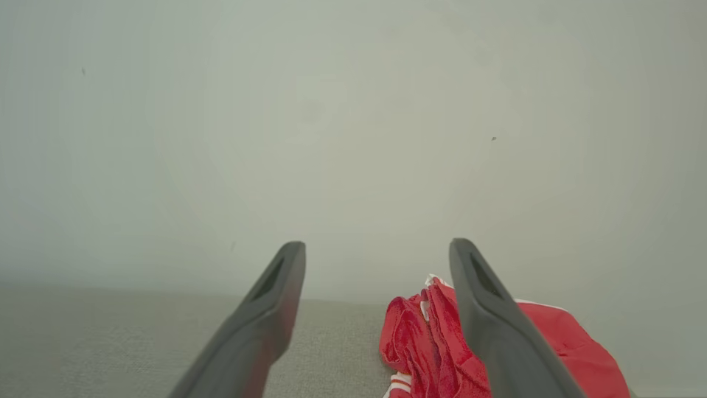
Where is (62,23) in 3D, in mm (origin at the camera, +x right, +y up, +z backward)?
(-386, 232, -537)

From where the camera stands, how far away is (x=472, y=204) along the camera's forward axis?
21.66 inches

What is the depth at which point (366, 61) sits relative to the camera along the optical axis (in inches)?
20.33

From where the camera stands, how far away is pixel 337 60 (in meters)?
0.519

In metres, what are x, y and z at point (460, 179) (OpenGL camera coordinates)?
(0.163, 0.030, -0.543)

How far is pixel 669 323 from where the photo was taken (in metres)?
0.571

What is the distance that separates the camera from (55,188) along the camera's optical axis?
23.45 inches

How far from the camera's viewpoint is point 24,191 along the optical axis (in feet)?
1.973

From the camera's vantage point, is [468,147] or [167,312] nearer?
[167,312]

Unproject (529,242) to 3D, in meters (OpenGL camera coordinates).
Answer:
(0.286, -0.068, -0.557)

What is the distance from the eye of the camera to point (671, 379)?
596mm

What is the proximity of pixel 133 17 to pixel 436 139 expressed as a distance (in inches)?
17.12

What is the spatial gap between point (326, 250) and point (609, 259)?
470 mm

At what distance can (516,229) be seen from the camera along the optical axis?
554 mm

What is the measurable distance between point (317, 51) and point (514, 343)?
509mm

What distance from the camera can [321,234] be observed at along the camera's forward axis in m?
0.580

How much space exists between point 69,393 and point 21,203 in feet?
1.511

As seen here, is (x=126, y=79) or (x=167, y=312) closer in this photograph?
(x=167, y=312)

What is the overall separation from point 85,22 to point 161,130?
0.161 meters

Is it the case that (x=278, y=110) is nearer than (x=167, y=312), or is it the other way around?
(x=167, y=312)

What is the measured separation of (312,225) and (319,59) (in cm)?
23.6
